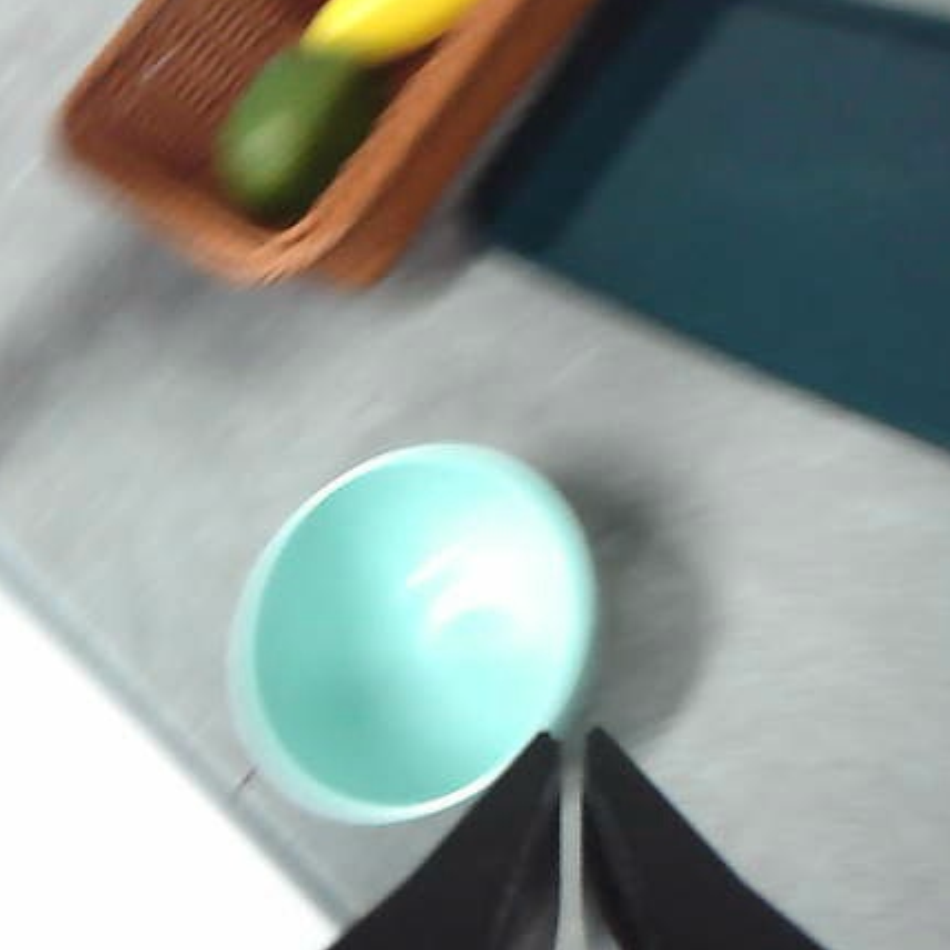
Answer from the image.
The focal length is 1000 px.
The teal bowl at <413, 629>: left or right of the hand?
I'm going with left.
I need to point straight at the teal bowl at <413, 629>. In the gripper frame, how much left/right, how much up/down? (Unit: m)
Shift 0.057m left and 0.099m down.
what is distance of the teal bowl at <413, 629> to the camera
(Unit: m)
Around 0.371m.
